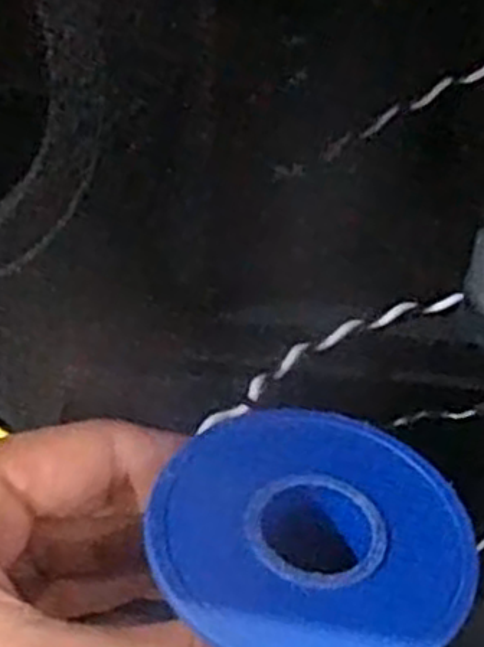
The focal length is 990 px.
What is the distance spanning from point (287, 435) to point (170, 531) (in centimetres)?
3.4

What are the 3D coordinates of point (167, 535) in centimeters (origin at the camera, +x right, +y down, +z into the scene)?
(-1.4, 4.0, 18.3)

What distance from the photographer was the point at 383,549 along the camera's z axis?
0.610 ft

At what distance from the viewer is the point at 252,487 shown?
0.634 feet

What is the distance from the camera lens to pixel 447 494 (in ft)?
0.65

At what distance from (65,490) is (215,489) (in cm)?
2.9

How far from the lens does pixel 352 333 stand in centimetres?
27.4

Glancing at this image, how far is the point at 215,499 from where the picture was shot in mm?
190

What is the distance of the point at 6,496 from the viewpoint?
0.19m

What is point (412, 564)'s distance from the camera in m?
0.18

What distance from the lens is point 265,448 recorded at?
0.20 meters

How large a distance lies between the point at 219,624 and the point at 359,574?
0.03m

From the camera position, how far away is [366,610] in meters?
0.18

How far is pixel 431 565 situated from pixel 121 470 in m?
0.07

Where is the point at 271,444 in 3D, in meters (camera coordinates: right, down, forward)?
(0.006, 0.025, 0.202)

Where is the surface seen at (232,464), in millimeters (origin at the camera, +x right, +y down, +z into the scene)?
(-2, 29, 196)
